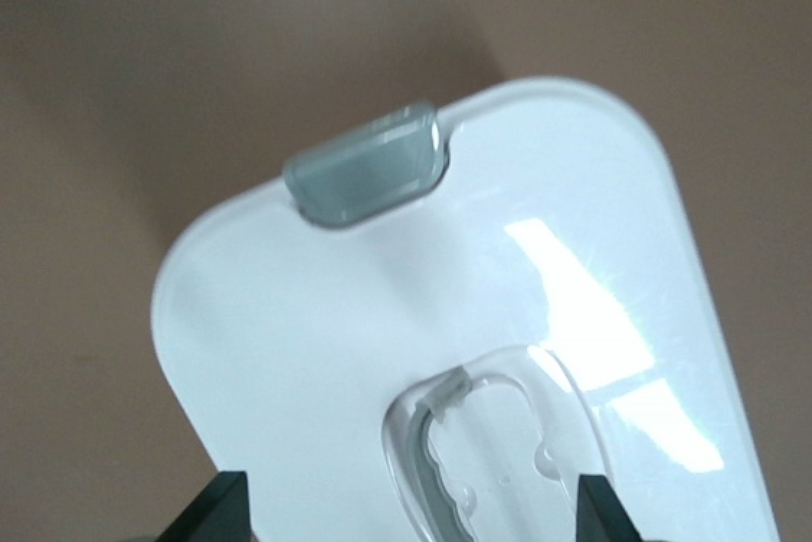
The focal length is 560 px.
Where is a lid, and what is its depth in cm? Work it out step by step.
Location: (341, 329)
Edges: (212, 456), (713, 311)
Size in the image = sqrt((713 - 212)^2 + (456 - 311)^2) = 522 px
Actual size ≈ 24.0 cm
Depth = focal length * actual size / size in the image = 560 * 24.0 / 522 = 25.7 cm
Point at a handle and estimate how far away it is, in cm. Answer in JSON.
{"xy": [441, 486], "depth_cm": 27.0}
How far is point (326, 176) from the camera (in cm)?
21.7
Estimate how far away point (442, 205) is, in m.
0.236
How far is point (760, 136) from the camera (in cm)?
38.6
